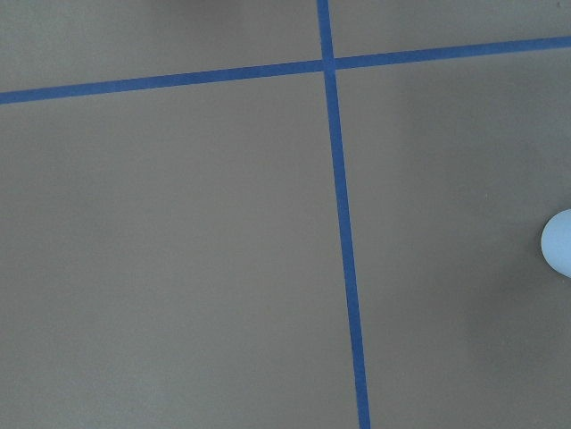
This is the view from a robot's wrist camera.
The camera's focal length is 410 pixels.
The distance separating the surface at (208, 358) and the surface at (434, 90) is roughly 30.3 cm.
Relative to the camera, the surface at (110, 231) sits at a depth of 35.9 cm.
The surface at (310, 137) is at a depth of 35.8 cm.
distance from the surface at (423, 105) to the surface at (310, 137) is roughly 10.1 cm
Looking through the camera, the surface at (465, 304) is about 36.0 cm away.
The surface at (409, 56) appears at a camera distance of 35.7 cm.
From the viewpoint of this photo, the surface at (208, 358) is 36.1 cm away.
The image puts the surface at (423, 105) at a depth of 35.8 cm.
